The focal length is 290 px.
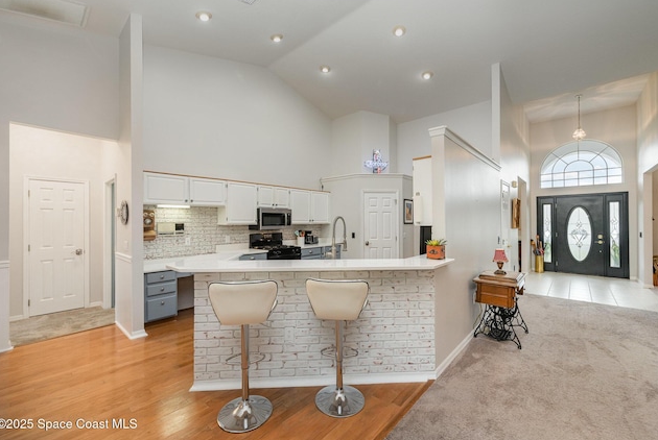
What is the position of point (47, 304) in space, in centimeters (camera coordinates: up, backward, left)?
(-127, -434, 419)

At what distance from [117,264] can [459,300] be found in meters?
4.42

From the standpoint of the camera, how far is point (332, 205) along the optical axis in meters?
6.68

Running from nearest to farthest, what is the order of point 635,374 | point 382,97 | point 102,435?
point 102,435 → point 635,374 → point 382,97

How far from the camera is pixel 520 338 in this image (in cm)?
357

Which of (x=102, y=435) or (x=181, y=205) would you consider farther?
(x=181, y=205)

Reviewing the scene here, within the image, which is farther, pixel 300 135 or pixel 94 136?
pixel 300 135

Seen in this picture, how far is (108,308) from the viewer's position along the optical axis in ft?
15.3

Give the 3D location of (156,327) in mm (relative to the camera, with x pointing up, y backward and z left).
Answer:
(-1420, -3834, 2270)

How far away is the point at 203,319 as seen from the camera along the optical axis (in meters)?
2.46

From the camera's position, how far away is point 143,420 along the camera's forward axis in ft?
6.78

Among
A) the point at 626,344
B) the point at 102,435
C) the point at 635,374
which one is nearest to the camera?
the point at 102,435

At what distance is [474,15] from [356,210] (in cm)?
374

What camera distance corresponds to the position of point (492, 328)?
3.70 metres

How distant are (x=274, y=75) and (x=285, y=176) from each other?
6.65 ft

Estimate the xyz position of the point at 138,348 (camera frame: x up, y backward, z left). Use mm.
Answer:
(-1430, -3236, 2113)

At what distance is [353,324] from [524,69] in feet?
16.8

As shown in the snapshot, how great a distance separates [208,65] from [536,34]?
5.00 m

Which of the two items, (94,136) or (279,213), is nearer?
(94,136)

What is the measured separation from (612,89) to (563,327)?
546 cm

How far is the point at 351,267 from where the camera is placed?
231 cm

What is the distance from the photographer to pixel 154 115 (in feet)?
14.2

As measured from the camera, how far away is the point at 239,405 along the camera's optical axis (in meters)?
2.11
